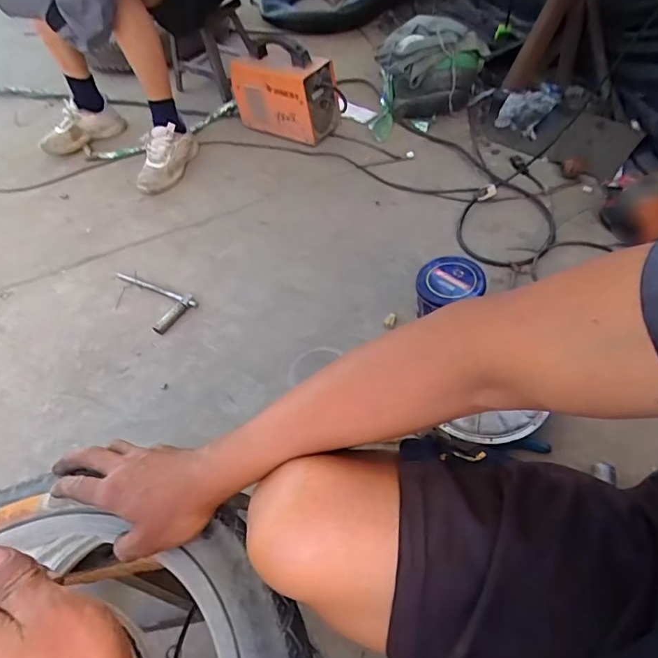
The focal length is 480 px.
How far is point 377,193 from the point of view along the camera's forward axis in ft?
3.55

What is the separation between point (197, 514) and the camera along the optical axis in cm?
40.4

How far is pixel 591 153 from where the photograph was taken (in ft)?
3.14

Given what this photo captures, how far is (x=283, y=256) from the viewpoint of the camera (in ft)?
3.41

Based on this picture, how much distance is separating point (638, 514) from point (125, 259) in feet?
3.48

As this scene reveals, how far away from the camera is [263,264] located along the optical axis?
1.03 meters

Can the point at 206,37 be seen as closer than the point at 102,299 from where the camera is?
No

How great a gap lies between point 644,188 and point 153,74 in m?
1.05

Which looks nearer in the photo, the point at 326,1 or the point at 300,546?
the point at 300,546

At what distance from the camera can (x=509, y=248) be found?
37.20 inches

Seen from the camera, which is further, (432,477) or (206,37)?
(206,37)

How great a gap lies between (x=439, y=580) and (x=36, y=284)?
109.5 cm

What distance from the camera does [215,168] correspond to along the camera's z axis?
1.22 meters

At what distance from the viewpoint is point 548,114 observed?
994 millimetres

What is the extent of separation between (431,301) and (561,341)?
0.57 meters

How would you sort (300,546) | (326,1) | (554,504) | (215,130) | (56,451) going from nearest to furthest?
(300,546), (554,504), (56,451), (326,1), (215,130)

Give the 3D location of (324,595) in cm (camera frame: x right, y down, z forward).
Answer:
(-0.3, 18.5, 32.8)

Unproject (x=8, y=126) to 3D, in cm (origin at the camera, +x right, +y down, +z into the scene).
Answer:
(-93.4, -58.7, 147.7)

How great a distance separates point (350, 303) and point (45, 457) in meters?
0.61

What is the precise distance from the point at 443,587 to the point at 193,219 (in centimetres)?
101.4

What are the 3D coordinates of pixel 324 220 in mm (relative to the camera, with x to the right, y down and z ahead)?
(-8, -235, 1072)

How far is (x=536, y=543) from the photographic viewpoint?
0.33 metres

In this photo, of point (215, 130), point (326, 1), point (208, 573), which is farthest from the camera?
point (215, 130)
